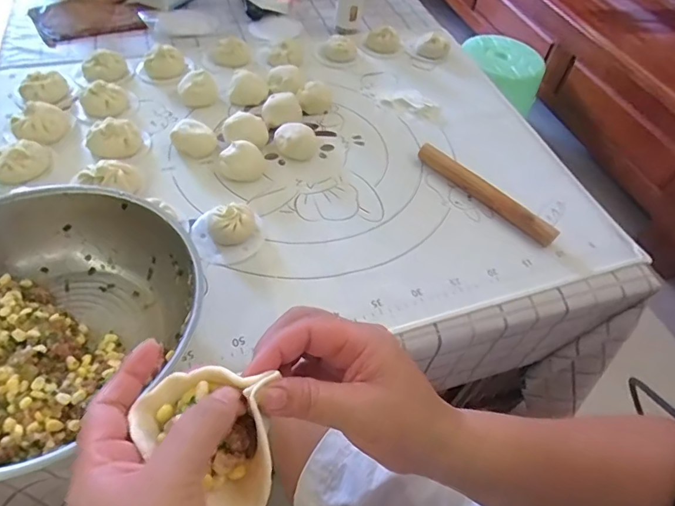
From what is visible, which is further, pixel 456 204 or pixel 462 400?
pixel 462 400

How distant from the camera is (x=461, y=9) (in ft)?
5.84

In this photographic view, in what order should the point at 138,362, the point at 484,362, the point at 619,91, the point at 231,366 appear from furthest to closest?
the point at 619,91 > the point at 484,362 > the point at 231,366 > the point at 138,362

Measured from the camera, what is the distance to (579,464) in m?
0.27

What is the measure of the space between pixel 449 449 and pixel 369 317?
247mm

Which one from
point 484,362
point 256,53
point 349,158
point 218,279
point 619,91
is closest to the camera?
point 218,279

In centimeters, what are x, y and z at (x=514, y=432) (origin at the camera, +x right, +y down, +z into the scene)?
(10.3, 10.5, 26.7)

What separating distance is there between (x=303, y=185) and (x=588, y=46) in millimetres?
1099

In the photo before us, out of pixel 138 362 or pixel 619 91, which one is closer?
pixel 138 362

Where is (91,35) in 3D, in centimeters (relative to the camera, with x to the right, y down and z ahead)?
(-41.2, -36.5, 76.8)

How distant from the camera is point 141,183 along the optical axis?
1.861 feet

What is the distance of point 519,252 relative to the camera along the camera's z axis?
0.56 metres

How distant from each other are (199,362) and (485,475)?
0.28 m

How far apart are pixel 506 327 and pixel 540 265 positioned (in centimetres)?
9.4

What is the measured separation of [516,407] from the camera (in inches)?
33.93

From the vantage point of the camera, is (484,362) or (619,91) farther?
(619,91)

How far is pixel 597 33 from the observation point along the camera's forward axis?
1243mm

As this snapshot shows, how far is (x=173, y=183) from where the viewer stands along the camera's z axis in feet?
1.92

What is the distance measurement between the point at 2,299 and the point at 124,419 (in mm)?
287

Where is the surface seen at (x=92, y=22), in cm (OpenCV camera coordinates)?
(-41.8, -39.5, 78.3)

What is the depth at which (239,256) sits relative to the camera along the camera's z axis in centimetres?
52.1

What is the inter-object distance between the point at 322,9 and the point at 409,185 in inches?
20.03

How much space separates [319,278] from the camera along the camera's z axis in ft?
1.67
